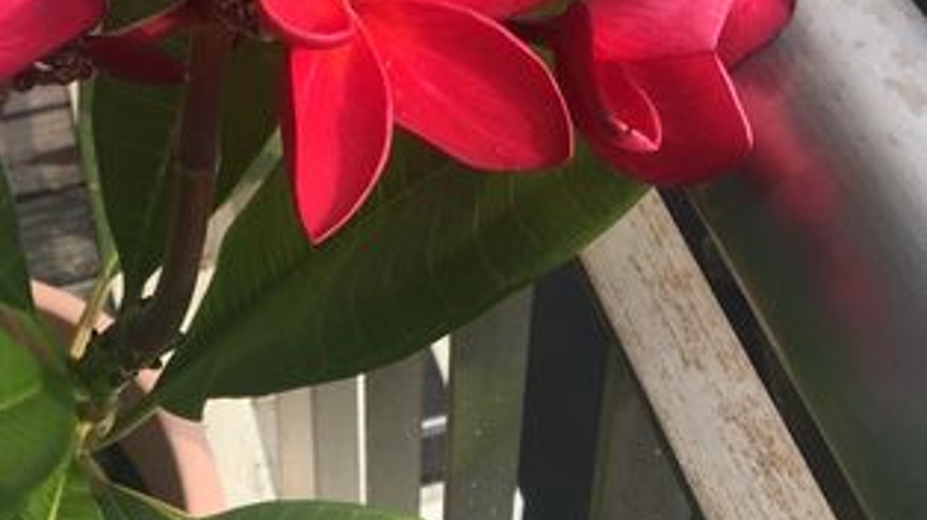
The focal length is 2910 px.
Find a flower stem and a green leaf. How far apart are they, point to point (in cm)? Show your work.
Flower stem: at (187, 199), depth ≈ 59.6 cm
Green leaf: at (379, 270), depth ≈ 60.6 cm
Offset in the image plane ≈ 4.3 cm
Depth offset = 60.6 - 59.6 = 1.0 cm
Straight-line distance = √(offset in the image plane² + depth offset²) = √(4.3² + 1.0²) = 4.4 cm
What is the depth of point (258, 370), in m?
0.651
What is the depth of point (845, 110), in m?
0.473
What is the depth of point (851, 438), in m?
0.458
